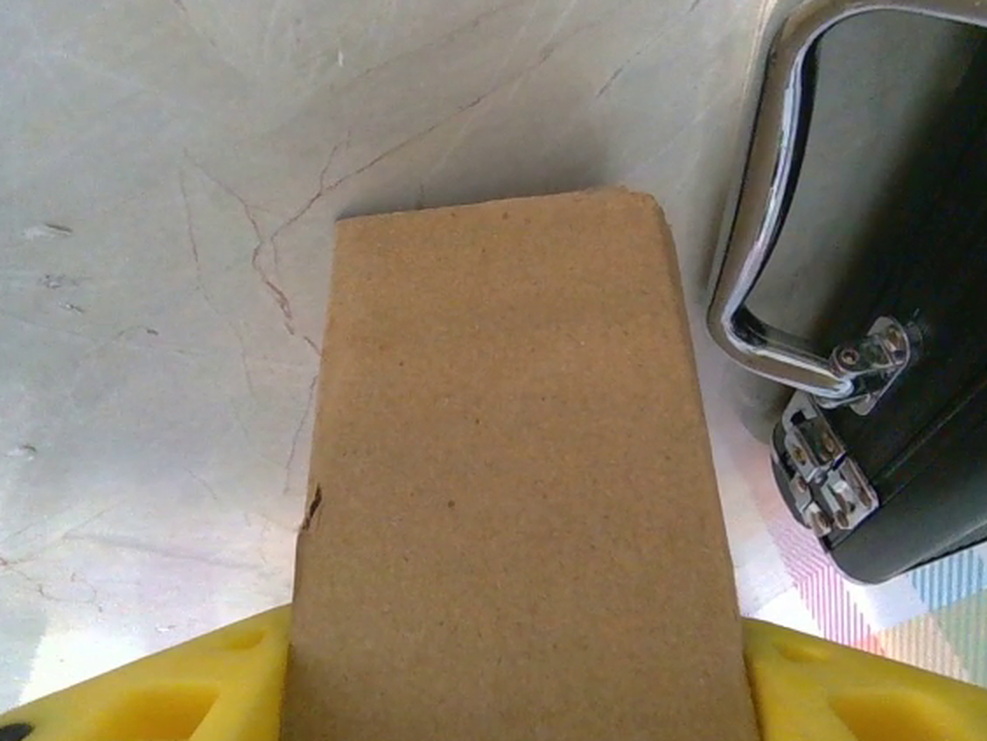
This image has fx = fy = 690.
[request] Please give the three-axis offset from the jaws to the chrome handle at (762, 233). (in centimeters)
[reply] 4.5 centimetres to the right, 4.2 centimetres up, 6.2 centimetres forward
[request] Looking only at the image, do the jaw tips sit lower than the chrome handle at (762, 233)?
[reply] yes
